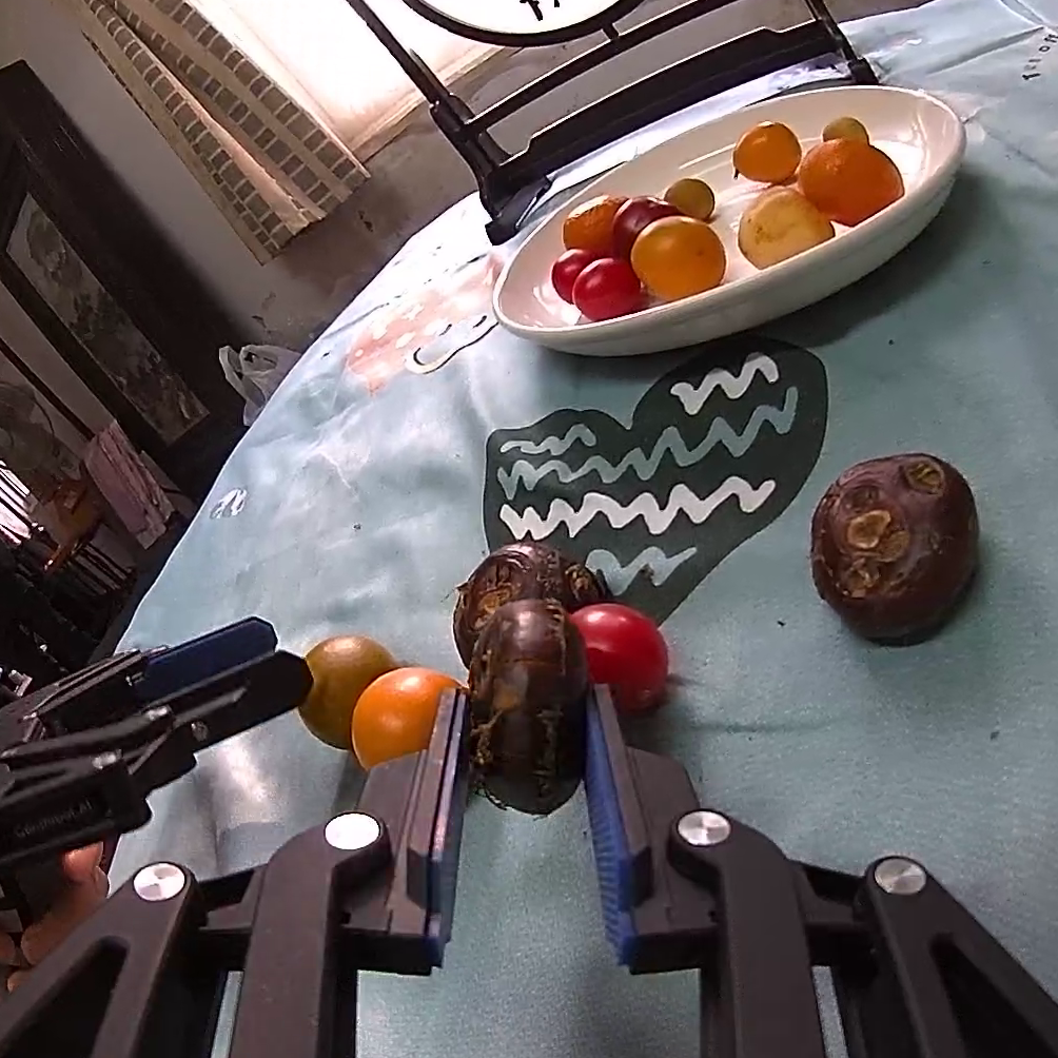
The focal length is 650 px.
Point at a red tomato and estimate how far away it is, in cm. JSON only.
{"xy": [622, 643], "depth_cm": 15.3}
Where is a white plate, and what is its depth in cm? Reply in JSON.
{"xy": [920, 134], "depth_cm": 22.6}
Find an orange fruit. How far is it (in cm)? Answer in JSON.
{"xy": [850, 181], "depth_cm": 19.8}
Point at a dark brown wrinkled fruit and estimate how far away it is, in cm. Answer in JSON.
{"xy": [897, 524], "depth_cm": 12.4}
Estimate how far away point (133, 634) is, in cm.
44.2
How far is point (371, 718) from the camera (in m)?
0.169
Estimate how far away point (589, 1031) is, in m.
0.109
